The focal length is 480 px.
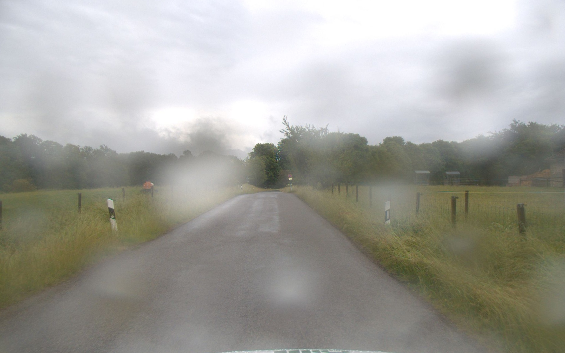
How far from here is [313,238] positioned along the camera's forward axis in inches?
470

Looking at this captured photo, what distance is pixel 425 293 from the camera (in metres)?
6.88

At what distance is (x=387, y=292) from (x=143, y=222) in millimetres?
8341

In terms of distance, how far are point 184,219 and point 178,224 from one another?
1.83m

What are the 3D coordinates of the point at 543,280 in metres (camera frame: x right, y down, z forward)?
(3.11, 1.23, 5.77)

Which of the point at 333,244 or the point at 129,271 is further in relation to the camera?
the point at 333,244

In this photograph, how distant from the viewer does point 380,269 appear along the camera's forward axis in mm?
8227

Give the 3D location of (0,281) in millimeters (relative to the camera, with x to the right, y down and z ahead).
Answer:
(-3789, 1364, 6290)

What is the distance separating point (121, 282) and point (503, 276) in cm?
567

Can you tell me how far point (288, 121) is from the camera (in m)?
56.5

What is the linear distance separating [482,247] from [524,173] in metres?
66.5

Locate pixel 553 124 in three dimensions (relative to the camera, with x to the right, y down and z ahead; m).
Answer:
(41.33, -7.24, 73.72)

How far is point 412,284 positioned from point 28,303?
215 inches

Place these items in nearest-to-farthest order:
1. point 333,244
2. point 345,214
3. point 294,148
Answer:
1. point 333,244
2. point 345,214
3. point 294,148

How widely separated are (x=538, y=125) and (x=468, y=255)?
76187 millimetres

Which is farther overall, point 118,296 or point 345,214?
point 345,214

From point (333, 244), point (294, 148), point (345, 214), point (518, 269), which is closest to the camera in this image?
point (518, 269)

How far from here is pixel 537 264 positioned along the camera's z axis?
643cm

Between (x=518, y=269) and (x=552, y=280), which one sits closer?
(x=552, y=280)

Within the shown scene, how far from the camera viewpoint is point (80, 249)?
8.49 m

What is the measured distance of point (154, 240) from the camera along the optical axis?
12474mm

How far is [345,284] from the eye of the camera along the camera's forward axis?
6.94 m

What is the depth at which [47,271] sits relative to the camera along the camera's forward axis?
7.42 meters
